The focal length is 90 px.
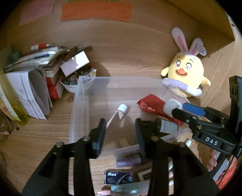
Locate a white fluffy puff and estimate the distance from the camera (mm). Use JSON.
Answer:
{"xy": [170, 107], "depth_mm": 178}

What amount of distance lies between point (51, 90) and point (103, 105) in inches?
5.73

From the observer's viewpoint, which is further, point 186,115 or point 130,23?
point 130,23

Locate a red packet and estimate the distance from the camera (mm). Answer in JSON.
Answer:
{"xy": [152, 108], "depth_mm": 216}

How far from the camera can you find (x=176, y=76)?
0.936 feet

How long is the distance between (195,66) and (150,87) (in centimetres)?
19.4

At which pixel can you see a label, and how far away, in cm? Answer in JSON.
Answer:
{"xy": [167, 126], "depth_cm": 16.7}

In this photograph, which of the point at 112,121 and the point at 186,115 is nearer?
the point at 186,115

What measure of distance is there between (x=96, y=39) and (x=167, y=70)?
30.3cm

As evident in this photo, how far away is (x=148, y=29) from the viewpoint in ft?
0.787

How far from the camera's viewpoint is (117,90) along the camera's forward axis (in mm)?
237

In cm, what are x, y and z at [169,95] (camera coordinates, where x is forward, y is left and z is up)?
(26.4, -15.1, 0.6)

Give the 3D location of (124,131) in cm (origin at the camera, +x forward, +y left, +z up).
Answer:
(19.6, -0.7, -7.5)

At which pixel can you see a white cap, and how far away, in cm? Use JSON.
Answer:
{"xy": [122, 108], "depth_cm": 21.0}

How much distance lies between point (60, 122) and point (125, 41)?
0.983 feet

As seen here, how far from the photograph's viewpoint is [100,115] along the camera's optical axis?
21.7 cm

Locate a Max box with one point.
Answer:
(119,178)

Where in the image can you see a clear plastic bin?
(93, 80)

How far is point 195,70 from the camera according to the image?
23.5cm

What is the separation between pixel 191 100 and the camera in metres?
0.328

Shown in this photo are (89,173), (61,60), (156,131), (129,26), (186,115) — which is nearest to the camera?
(89,173)

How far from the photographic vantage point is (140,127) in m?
0.096

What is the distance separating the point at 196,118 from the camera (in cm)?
10.8
